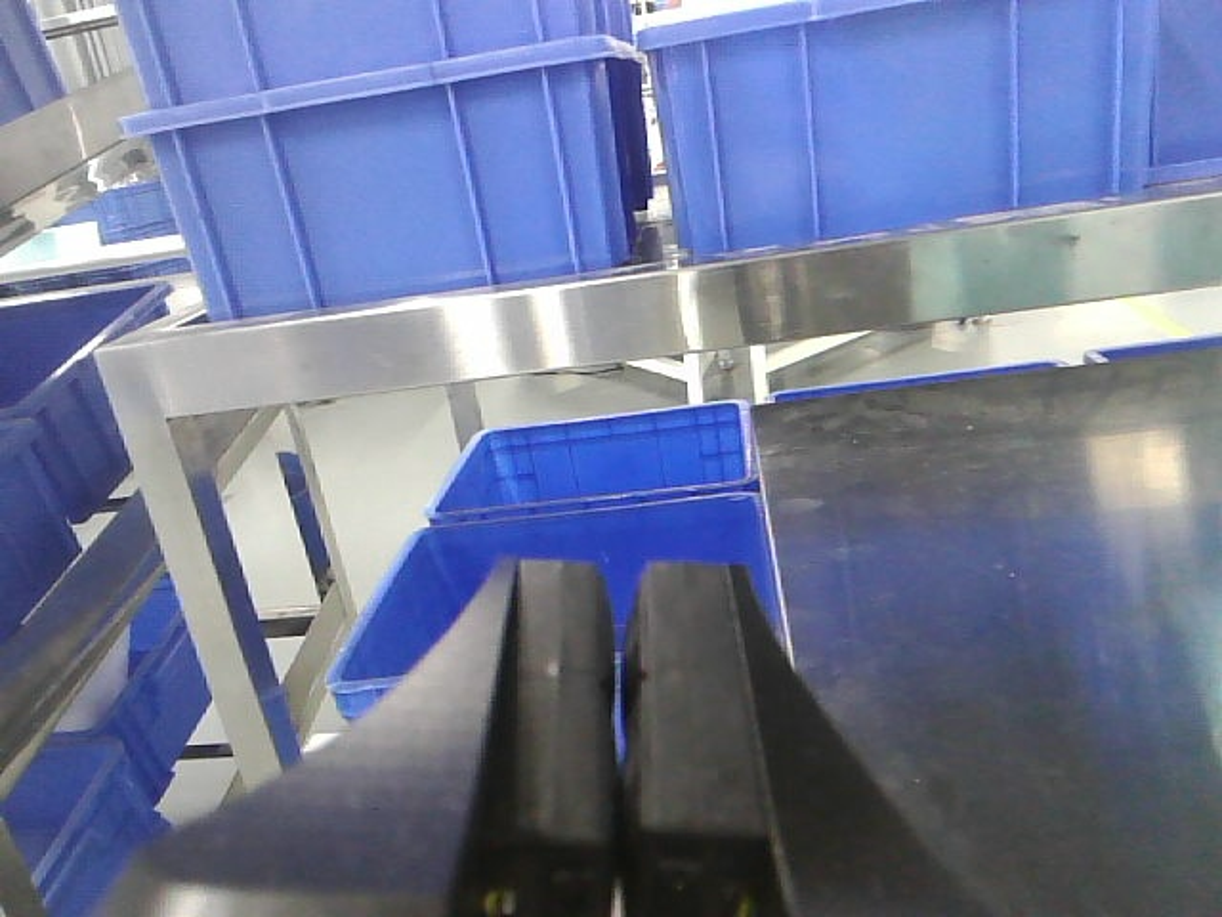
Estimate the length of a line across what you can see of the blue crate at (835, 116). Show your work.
Actual size ~ 32.3 cm
Endpoints: (664, 144), (1152, 65)
Size in the image = sqrt((1152 - 664)**2 + (144 - 65)**2) = 494 px
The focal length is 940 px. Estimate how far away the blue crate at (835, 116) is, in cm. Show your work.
Distance = focal length * actual size / size in the image = 940 * 32.3 / 494 = 61.5 cm
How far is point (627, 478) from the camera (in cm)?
141.7
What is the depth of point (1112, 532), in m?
0.432
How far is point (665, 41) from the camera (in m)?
0.629
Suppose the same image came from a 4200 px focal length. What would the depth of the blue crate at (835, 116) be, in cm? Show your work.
Distance = focal length * actual size / size in the image = 4200 * 32.3 / 494 = 274.6 cm
